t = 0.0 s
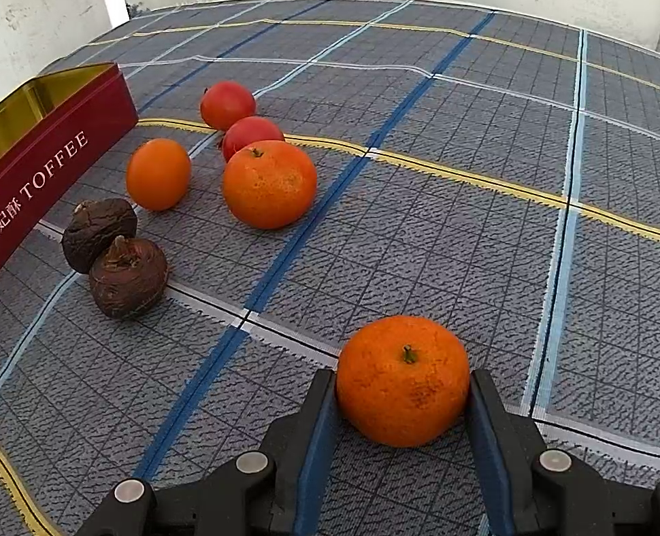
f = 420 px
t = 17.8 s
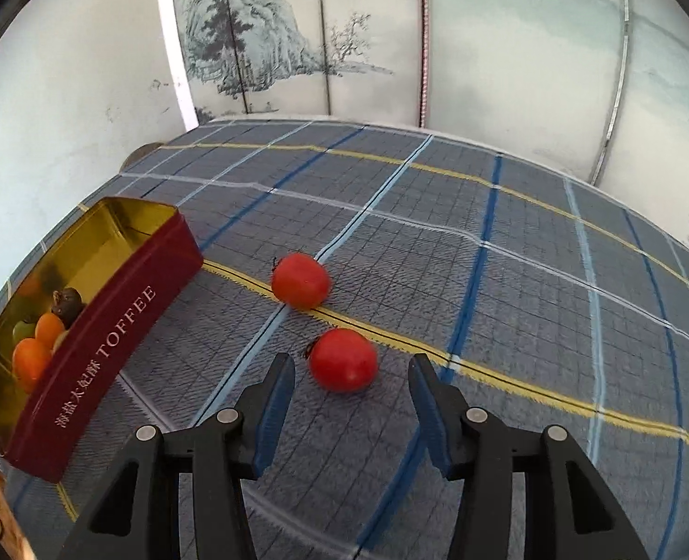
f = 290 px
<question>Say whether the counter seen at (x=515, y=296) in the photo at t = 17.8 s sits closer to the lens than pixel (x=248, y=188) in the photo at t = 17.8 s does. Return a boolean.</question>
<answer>True</answer>
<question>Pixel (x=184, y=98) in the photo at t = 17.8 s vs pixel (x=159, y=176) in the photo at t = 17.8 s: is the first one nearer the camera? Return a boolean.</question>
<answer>False</answer>
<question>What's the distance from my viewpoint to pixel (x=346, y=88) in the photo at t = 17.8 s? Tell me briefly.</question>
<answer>Depth: 0.856 m.</answer>
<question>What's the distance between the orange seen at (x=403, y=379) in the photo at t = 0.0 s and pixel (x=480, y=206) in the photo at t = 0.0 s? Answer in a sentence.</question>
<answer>They're about 0.106 m apart.</answer>
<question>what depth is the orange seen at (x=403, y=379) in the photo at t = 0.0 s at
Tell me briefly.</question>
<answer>0.101 m.</answer>
